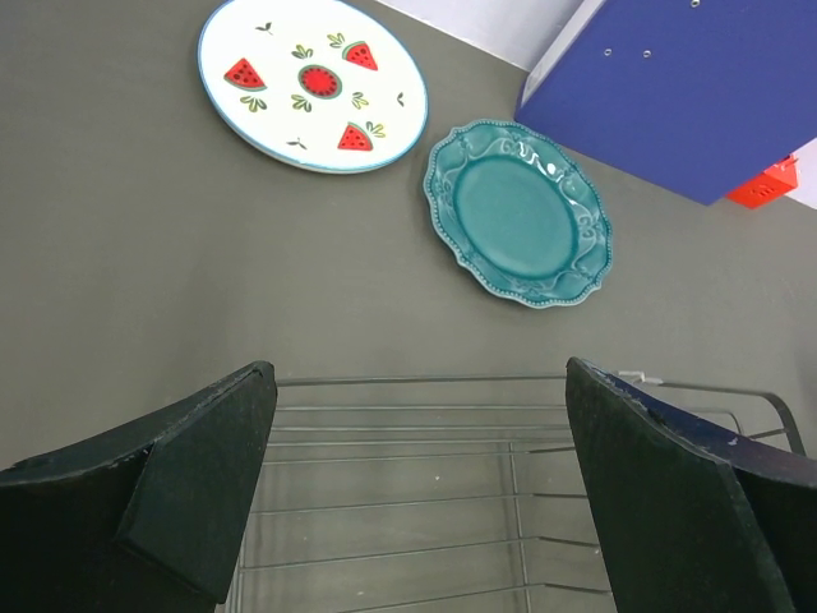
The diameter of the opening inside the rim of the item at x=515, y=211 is 185 mm.
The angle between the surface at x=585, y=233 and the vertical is 66 deg.
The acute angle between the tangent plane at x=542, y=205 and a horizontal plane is 1 deg.
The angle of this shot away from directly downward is 30 deg.
